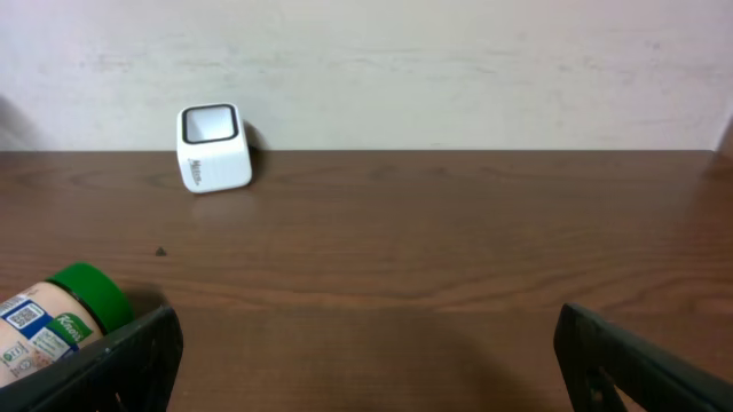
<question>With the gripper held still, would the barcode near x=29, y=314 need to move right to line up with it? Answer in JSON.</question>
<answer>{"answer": true}</answer>
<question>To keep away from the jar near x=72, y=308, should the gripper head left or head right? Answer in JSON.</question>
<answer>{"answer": "right"}</answer>
